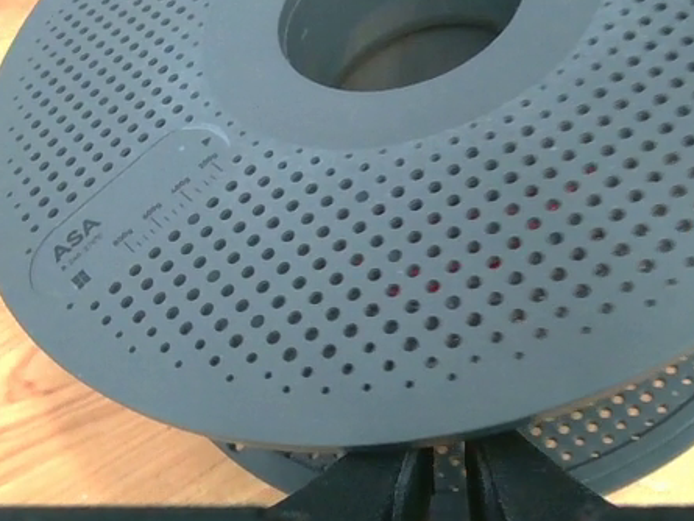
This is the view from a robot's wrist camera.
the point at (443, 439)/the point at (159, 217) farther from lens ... the point at (159, 217)
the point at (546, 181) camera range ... 0.108 m
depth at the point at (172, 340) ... 0.118 m
